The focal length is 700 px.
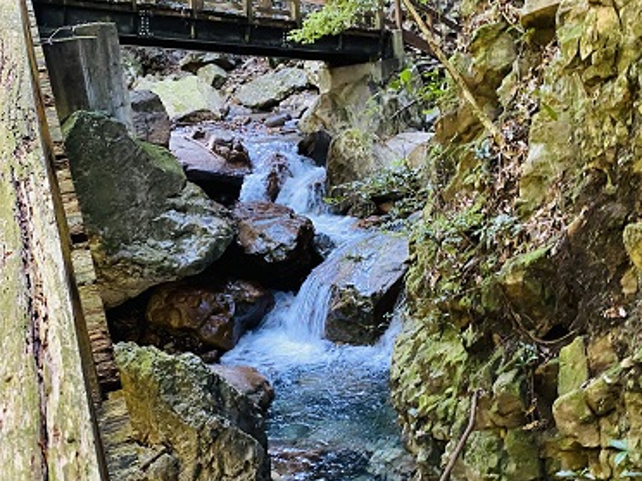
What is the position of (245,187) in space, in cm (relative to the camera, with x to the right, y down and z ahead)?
(-160, -113, 1499)

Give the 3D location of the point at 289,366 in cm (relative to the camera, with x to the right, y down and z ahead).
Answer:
(-47, 186, 1029)

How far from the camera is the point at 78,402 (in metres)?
1.14

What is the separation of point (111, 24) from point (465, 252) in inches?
326

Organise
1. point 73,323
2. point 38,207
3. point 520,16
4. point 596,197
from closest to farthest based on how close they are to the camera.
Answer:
point 73,323, point 38,207, point 596,197, point 520,16

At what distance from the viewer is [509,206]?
17.5 ft

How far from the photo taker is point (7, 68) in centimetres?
360

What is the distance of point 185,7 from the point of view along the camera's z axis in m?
14.1

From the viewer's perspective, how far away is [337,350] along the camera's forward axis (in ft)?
34.2

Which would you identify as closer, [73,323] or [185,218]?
[73,323]

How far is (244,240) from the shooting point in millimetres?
11888

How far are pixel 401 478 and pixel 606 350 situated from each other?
12.3 ft

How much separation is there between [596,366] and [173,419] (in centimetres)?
385

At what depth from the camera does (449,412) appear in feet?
17.7

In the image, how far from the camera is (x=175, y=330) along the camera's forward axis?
10.9 m

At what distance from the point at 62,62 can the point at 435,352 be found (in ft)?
27.0

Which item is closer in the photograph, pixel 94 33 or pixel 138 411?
pixel 138 411

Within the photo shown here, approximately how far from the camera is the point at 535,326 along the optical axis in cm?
471

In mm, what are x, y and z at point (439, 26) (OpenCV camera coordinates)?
(2402, -4353, 14674)

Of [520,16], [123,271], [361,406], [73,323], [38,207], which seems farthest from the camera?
[123,271]

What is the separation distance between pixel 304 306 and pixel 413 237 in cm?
496

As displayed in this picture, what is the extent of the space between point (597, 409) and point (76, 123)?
8.82 m

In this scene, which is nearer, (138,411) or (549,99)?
(549,99)
